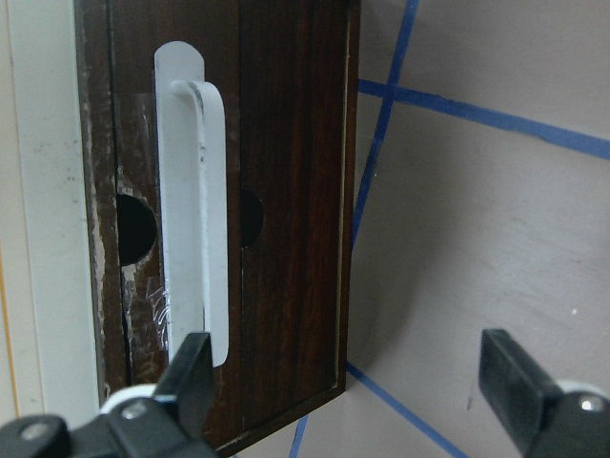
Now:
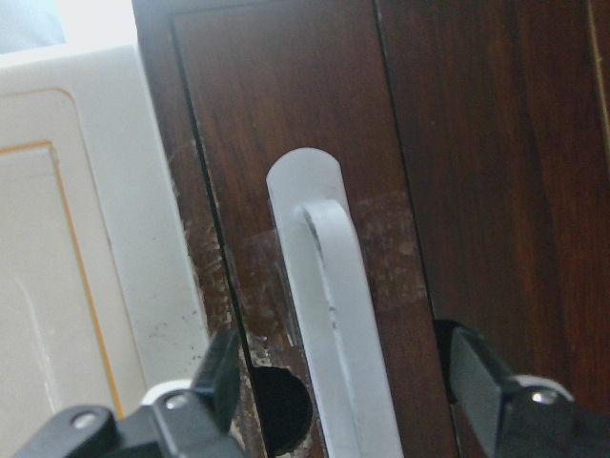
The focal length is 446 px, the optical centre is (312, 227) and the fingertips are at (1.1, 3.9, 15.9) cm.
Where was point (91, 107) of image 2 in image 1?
out of view
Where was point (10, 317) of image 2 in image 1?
out of view
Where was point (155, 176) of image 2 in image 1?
[64, 21]
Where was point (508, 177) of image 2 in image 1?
[294, 110]
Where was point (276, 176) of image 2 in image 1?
[162, 54]
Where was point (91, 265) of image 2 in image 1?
out of view
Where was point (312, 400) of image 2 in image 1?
[157, 225]
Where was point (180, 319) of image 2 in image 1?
[63, 143]
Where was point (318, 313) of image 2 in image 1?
[176, 162]
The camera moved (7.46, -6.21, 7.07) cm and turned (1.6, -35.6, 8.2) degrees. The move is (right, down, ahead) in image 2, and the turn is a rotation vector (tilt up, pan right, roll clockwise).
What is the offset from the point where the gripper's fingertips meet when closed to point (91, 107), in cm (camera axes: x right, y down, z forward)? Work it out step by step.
In image 1: out of view, so can't triangulate
Depth ~ 16.5 cm
Right of the camera = (x - centre x) * depth / focal length = (91 - 312) * 16.5 / 446 = -8.2 cm
Down from the camera = (y - centre y) * depth / focal length = (107 - 227) * 16.5 / 446 = -4.4 cm
From the fingertips = (right, down, depth) - fingertips = (-8.2, -4.4, 16.5) - (1.1, 3.9, 15.9) = (-9.3, -8.3, 0.6) cm
Between the fingers? no
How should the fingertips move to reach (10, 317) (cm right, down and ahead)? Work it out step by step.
In image 1: out of view, so can't triangulate
Depth ~ 16.3 cm
Right of the camera = (x - centre x) * depth / focal length = (10 - 312) * 16.3 / 446 = -11.0 cm
Down from the camera = (y - centre y) * depth / focal length = (317 - 227) * 16.3 / 446 = 3.3 cm
From the fingertips = (right, down, depth) - fingertips = (-11.0, 3.3, 16.3) - (1.1, 3.9, 15.9) = (-12.1, -0.6, 0.4) cm
Between the fingers? no
